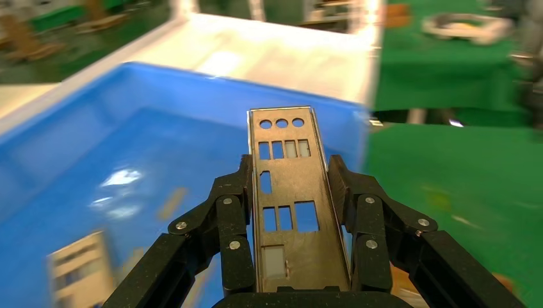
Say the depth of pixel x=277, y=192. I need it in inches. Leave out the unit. 6.1
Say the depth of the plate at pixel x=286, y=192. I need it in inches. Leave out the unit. 6.1
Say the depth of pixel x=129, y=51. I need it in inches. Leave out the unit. 21.8
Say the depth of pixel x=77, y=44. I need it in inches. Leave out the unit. 103.3
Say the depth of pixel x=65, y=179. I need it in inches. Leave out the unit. 12.2
